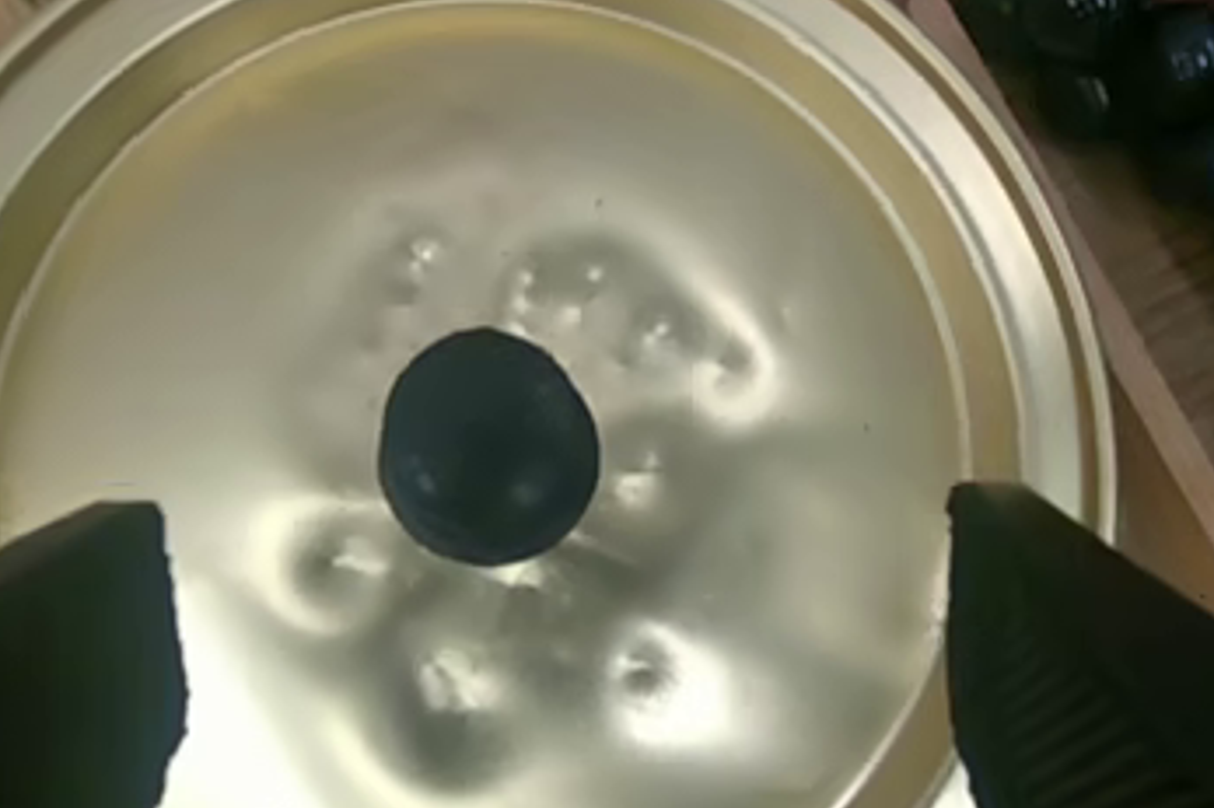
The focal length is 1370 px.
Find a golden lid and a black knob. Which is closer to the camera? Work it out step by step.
Golden lid: at (732, 197), depth ~ 19.8 cm
Black knob: at (491, 445), depth ~ 15.5 cm
Compare the depths: 15.5 < 19.8
Closer to the camera: black knob
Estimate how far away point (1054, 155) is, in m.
0.273
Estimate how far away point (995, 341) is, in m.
0.197
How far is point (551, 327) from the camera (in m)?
0.185
